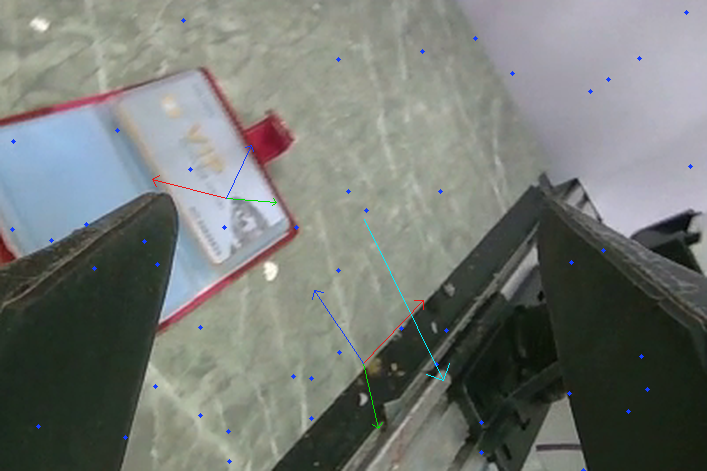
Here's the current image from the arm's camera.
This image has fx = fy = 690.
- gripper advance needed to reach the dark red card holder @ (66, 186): 7.6 centimeters.
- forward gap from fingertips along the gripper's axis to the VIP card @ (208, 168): 11.7 centimeters.
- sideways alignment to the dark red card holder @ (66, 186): Left: 11.9 centimeters.
